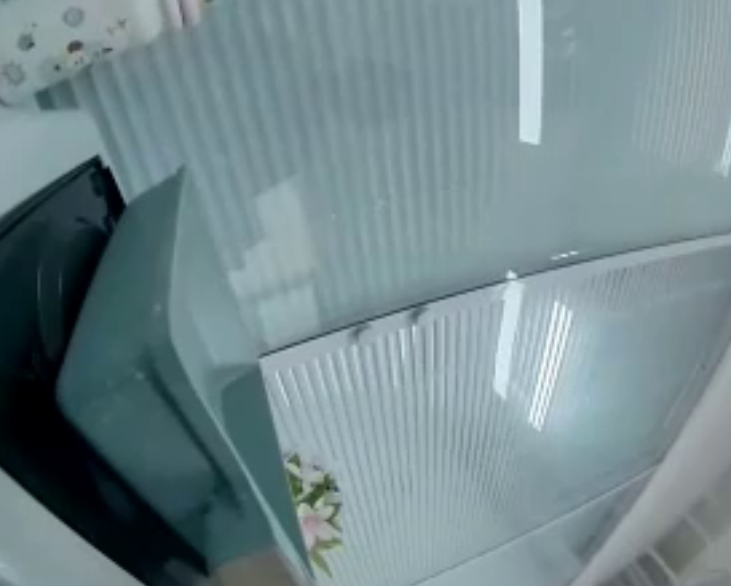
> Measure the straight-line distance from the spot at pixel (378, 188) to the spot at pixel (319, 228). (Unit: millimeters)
92 millimeters
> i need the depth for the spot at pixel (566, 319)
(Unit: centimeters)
80.5 centimeters
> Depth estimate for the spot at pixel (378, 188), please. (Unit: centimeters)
55.8 centimeters
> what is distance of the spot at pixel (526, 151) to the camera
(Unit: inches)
24.0 inches
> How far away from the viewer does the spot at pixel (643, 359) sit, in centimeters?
101.9 centimeters
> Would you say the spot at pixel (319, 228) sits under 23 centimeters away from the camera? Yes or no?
No
